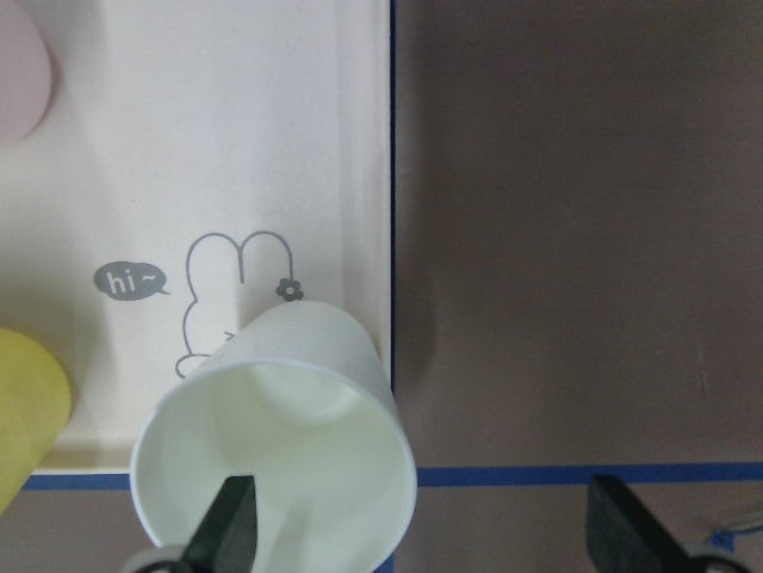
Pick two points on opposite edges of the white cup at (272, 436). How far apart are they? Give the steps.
Real span: about 7.0 cm
Edges: (138, 436), (405, 436)
Span in pixels = 405 - 138 = 267 px
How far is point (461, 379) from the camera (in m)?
0.236
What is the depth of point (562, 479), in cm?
25.1
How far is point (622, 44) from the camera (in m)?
0.200
